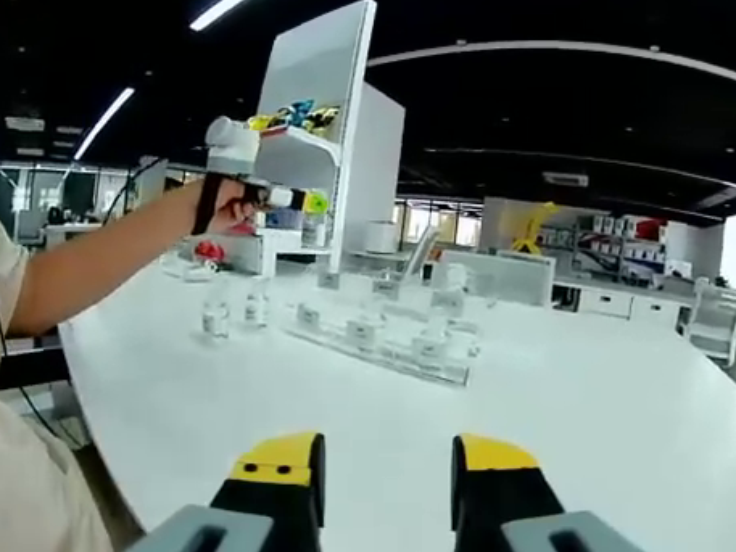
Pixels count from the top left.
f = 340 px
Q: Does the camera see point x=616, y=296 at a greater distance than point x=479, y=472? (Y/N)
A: Y
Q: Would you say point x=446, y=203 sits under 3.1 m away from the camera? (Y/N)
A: N
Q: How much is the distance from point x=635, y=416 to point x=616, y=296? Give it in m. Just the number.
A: 2.120
